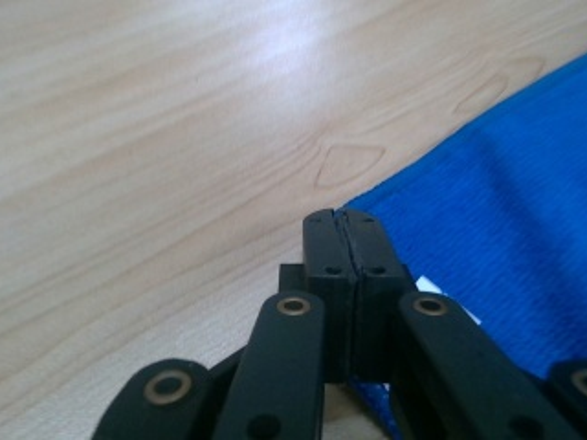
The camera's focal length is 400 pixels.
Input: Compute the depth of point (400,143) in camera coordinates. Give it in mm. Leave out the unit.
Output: 147
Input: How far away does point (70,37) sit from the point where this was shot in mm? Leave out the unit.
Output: 168
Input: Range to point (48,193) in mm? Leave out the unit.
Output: 128
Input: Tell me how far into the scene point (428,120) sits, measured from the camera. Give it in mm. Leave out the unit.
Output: 154
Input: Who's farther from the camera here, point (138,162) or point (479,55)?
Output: point (479,55)
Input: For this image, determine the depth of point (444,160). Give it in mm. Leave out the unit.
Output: 144
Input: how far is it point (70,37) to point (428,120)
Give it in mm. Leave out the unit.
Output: 153
